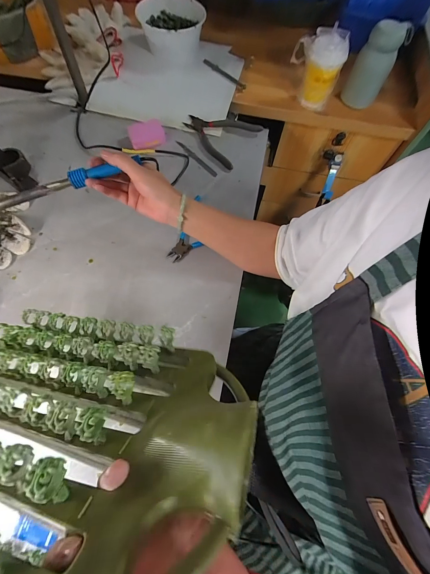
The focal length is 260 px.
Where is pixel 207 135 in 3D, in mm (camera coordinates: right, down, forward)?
(-17, -353, 604)

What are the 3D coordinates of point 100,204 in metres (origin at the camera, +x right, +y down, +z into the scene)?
(-0.222, -0.161, 0.503)

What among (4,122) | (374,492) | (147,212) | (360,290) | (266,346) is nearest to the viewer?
(374,492)

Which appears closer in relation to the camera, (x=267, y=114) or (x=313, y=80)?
(x=313, y=80)

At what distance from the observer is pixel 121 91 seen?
67.7 cm

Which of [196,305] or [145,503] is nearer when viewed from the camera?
[145,503]

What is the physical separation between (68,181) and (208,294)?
27.9cm

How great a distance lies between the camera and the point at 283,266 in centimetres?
43.2

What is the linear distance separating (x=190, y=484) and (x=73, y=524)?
0.219ft

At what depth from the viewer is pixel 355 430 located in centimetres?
22.2

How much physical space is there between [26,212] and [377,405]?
625 millimetres

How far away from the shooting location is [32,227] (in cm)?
49.5

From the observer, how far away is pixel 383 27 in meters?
0.519

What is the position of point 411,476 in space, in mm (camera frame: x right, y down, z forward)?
(137, 132, 181)

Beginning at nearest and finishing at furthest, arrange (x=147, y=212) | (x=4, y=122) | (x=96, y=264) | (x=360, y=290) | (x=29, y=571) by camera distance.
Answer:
(x=29, y=571) → (x=360, y=290) → (x=147, y=212) → (x=96, y=264) → (x=4, y=122)

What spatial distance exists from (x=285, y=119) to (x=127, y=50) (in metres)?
0.488

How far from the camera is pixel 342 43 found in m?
0.513

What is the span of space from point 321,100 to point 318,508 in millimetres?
777

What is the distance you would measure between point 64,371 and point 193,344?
0.217m

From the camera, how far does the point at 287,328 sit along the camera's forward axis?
0.371 metres

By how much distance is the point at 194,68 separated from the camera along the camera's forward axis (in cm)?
68.8

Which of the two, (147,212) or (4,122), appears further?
(4,122)

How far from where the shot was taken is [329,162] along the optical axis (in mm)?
731
